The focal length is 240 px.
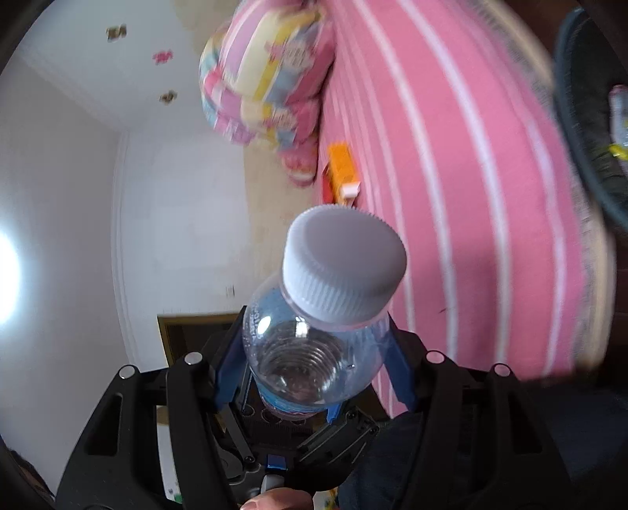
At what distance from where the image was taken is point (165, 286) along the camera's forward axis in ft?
6.14

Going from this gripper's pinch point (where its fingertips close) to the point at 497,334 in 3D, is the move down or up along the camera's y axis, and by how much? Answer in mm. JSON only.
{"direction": "down", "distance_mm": 40}

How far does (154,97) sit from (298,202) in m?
1.82

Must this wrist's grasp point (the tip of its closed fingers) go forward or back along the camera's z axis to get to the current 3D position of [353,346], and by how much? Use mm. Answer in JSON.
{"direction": "back", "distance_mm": 48}

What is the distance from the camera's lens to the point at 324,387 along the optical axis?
0.279 ft

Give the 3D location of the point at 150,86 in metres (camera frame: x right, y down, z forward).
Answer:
(-1.490, -1.499, 1.419)

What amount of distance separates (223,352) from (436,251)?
23.2 cm

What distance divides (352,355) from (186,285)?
2.14 meters

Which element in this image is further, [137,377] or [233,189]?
[233,189]

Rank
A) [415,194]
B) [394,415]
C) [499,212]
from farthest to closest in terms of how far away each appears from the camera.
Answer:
1. [394,415]
2. [415,194]
3. [499,212]

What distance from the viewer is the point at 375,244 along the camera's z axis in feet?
0.22

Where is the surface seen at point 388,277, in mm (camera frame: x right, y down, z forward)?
(19, 7, 62)

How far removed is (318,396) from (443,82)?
28.5 centimetres

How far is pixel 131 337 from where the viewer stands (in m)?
1.82

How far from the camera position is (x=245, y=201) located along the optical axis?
1939 millimetres

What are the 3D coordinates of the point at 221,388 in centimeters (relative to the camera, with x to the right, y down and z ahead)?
(-3.3, 4.8, 7.1)

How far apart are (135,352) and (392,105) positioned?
9.118 feet

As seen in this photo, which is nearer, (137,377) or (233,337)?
(137,377)

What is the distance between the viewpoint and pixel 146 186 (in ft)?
6.19

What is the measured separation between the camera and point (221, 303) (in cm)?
189.8

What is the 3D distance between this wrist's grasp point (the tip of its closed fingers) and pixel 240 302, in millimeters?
1923

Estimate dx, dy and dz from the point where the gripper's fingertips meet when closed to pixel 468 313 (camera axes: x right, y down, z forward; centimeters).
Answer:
(15.1, 2.5, 7.3)

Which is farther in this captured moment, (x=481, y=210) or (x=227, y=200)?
(x=227, y=200)

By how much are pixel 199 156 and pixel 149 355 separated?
199.6cm

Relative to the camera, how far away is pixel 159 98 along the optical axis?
5.345 ft

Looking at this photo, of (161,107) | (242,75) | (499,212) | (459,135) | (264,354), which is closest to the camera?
(264,354)

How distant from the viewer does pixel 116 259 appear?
6.029 ft
